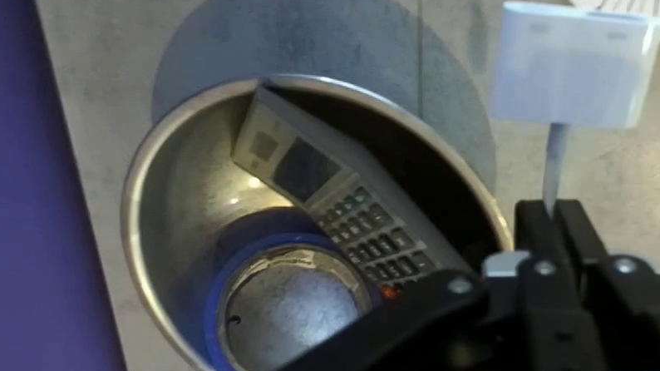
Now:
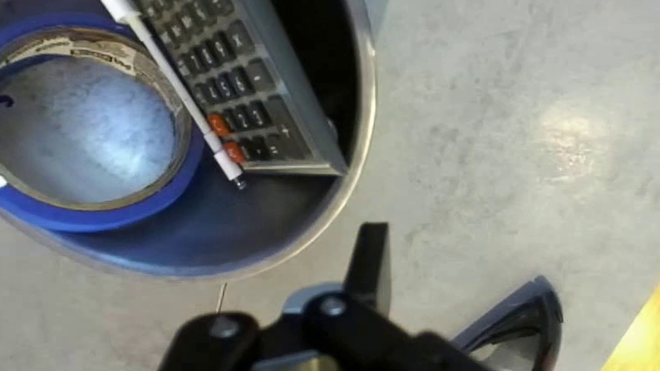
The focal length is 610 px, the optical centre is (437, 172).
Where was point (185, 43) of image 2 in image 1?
[354, 242]
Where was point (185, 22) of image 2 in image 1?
[353, 230]
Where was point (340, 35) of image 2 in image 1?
[473, 212]
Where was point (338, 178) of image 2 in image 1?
hidden
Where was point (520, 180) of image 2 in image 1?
hidden
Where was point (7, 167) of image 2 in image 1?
out of view
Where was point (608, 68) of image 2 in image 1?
out of view
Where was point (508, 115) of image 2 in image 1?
[624, 219]
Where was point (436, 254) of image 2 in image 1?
hidden
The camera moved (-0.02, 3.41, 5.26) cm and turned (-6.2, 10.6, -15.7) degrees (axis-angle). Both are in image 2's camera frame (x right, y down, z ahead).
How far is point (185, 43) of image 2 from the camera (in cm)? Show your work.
Same point in image 1: (354, 242)
Lens distortion: small
Corrected for the turn = (354, 242) rotated by (6.2, -10.6, 15.7) degrees = (229, 136)
Parallax in y = 136 - 43 = 93 px
Pixels from centre = 136 - 172 = -36 px
Depth = (focal length * move down - pixels from centre * move ahead) / parallax = (610 * 3.41 - (-36) * 5.26) / 93 = (2080.1 - (-189.36)) / 93 = 2269.46 / 93 = 24.4 cm
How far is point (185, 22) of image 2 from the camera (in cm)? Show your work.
Same point in image 1: (353, 230)
Lens distortion: small
Corrected for the turn = (353, 230) rotated by (6.2, -10.6, 15.7) degrees = (231, 124)
Parallax in y = 124 - 22 = 102 px
Pixels from centre = 124 - 172 = -48 px
Depth = (focal length * move down - pixels from centre * move ahead) / parallax = (610 * 3.41 - (-48) * 5.26) / 102 = (2080.1 - (-252.48)) / 102 = 2332.58 / 102 = 22.9 cm
